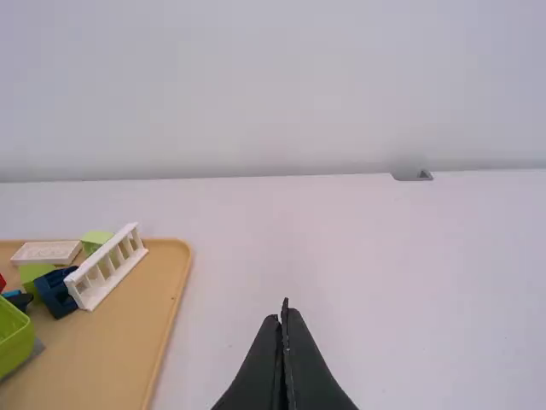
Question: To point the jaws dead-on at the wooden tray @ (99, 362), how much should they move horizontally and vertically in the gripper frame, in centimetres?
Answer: 15.3 cm to the left and 16.7 cm down

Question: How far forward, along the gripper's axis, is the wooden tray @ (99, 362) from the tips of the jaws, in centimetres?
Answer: 12.3 cm

